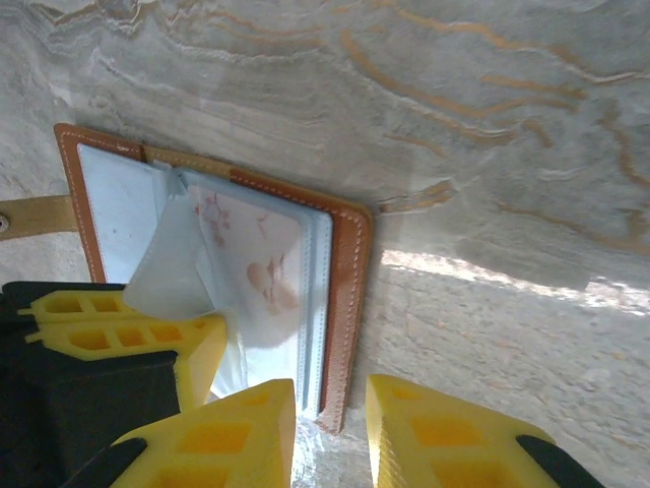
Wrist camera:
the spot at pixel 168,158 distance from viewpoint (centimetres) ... 15.8
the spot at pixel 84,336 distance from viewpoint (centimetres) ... 11.8
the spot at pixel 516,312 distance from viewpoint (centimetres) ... 11.4
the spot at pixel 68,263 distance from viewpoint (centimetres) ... 24.8
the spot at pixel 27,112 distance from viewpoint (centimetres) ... 20.1
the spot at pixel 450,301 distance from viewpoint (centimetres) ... 12.3
